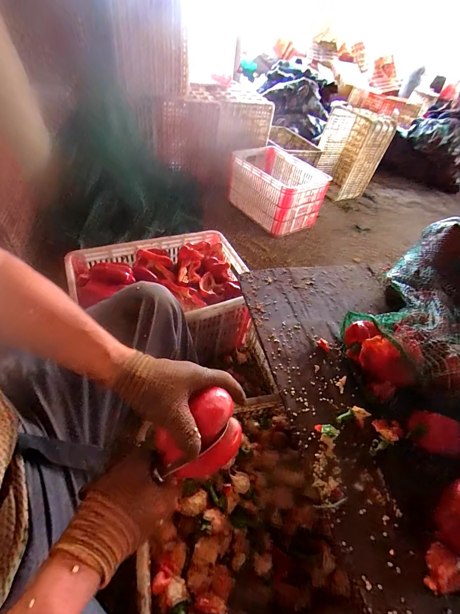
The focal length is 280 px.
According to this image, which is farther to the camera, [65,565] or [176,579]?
[176,579]

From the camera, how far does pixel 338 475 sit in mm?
459

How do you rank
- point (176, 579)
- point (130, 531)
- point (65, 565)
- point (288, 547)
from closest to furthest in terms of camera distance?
point (65, 565) → point (130, 531) → point (176, 579) → point (288, 547)

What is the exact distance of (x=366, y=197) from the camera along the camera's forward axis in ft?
6.322

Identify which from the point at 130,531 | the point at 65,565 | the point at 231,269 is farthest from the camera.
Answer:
the point at 231,269

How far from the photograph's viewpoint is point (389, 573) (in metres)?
0.385

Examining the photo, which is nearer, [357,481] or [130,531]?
[130,531]

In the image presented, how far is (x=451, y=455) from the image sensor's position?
18.84 inches

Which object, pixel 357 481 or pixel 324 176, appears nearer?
pixel 357 481

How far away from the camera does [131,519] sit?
0.827 feet

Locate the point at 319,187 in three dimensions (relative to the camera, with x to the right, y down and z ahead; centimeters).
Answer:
(46.0, -61.6, 142.0)

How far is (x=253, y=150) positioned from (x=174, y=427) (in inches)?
65.73

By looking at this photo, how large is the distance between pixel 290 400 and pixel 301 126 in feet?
7.891

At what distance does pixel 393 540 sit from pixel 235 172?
155.6 centimetres

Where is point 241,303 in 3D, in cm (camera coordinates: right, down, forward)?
(3.3, -1.0, 79.2)

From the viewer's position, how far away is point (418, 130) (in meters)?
2.179

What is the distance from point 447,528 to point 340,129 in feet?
6.475

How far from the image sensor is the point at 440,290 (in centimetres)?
68.0

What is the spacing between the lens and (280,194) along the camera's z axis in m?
1.346

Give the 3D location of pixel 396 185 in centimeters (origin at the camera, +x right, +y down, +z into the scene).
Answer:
(134.3, -97.8, 222.5)

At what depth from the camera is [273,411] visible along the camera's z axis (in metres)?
0.658

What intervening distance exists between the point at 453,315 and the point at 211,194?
1446mm

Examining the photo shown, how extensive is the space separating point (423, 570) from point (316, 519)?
0.569ft
